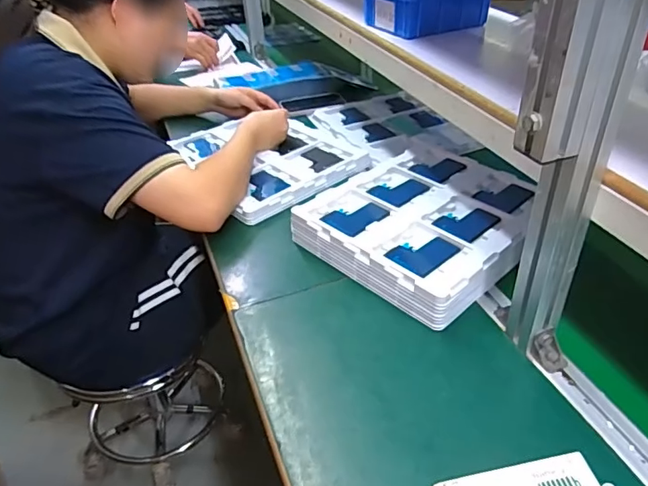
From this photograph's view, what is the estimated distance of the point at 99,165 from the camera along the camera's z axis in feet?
2.56

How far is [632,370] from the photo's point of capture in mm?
734

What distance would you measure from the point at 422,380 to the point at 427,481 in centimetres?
11.1

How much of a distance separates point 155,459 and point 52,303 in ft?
1.69

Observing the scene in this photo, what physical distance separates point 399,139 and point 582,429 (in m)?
0.66

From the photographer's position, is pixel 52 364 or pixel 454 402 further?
pixel 52 364

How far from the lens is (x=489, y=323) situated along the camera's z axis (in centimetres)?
60.0

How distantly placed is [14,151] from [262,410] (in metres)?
0.52

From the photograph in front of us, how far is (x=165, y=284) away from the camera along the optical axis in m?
0.91

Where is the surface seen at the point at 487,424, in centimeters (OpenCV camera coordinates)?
(16.4, 18.2, 48.2)

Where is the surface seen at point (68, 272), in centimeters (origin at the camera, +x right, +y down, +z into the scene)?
(-40.0, 4.9, 82.8)

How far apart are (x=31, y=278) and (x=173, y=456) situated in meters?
0.58

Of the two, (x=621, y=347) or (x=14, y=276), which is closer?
(x=621, y=347)

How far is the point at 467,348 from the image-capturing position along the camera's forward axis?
562 mm

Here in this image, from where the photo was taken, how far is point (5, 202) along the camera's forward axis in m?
0.78

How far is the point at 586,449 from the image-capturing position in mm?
451

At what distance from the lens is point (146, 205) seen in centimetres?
73.7

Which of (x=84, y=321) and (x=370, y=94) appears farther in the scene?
(x=370, y=94)

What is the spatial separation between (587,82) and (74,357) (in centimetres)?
88.1

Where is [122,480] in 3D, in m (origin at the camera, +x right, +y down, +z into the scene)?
(-0.468, 0.559, 1.203)

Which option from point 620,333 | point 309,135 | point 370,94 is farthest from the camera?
point 370,94

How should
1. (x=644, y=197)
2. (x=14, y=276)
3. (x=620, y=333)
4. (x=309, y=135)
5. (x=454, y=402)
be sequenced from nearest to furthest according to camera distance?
(x=644, y=197), (x=454, y=402), (x=620, y=333), (x=14, y=276), (x=309, y=135)

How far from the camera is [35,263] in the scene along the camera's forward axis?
0.81 metres
